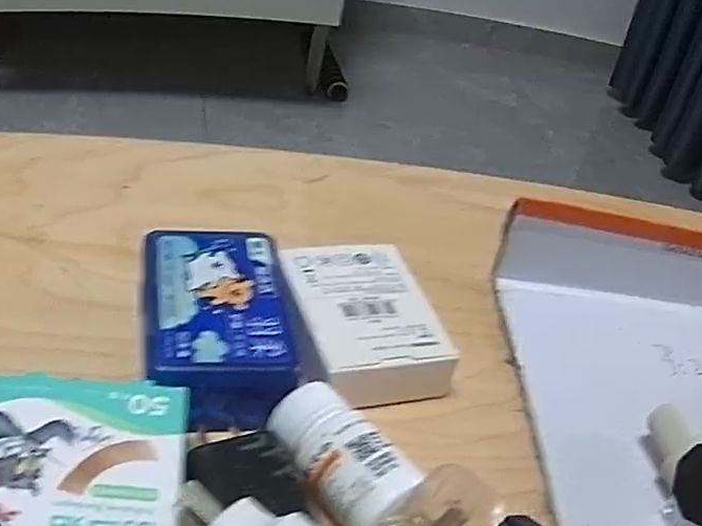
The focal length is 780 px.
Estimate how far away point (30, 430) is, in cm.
25.4
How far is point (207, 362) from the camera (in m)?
0.285
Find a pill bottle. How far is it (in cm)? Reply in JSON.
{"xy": [345, 455], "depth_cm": 26.4}
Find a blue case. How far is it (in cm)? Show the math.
Pixel: (219, 308)
Endpoints: (144, 323), (289, 316)
Span in pixels = sqrt((289 - 144)**2 + (323 - 316)**2) = 145 px
True span ~ 5.7 cm
Distance from the camera = focal length * true span / span in pixels = 780 * 5.7 / 145 = 30.7 cm
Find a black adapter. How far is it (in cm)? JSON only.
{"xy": [245, 470], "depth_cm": 26.6}
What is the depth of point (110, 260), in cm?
37.3
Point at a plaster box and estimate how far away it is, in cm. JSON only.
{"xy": [78, 523], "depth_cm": 23.1}
